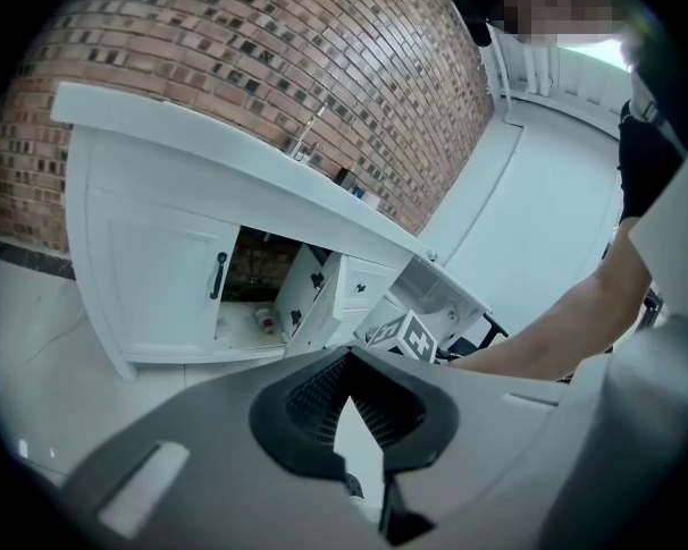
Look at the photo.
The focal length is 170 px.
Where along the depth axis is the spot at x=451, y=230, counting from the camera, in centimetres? 136.7
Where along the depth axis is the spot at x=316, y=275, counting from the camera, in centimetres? 55.0
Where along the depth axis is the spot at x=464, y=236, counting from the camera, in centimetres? 128.2
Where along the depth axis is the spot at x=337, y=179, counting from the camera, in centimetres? 73.2
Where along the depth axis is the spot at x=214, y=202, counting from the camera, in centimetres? 23.3
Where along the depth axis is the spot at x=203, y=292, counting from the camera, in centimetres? 32.0
